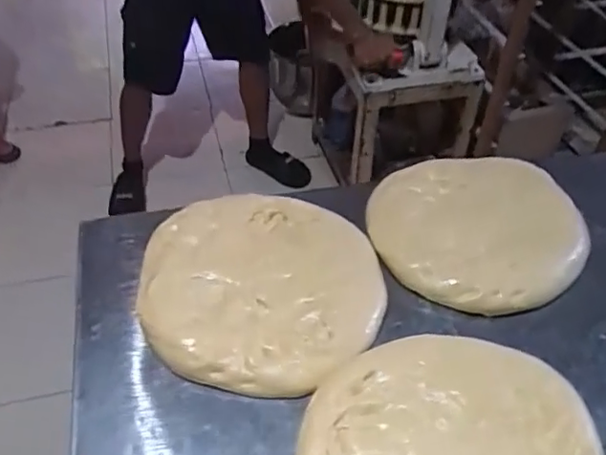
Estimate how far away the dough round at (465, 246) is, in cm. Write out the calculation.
Endpoints: (367, 232), (589, 232)
Physical size ≈ 27.8 cm
Apparent size = 589 - 367 = 222 px
Focal length ≈ 590 px
Distance = focal length * physical size / apparent size = 590 * 27.8 / 222 = 73.9 cm
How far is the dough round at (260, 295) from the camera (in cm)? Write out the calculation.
Endpoints: (136, 295), (387, 295)
Physical size ≈ 28.4 cm
Apparent size = 387 - 136 = 251 px
Distance = focal length * physical size / apparent size = 590 * 28.4 / 251 = 66.8 cm
